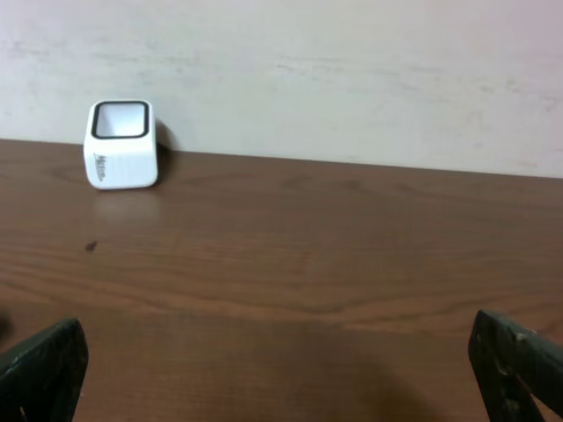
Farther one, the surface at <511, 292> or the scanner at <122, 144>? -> the scanner at <122, 144>
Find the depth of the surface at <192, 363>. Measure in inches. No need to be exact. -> 11 in
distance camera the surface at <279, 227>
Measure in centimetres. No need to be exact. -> 44 cm
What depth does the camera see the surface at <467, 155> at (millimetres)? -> 604 mm
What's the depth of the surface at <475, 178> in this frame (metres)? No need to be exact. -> 0.59 m
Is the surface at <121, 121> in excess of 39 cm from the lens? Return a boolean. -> true
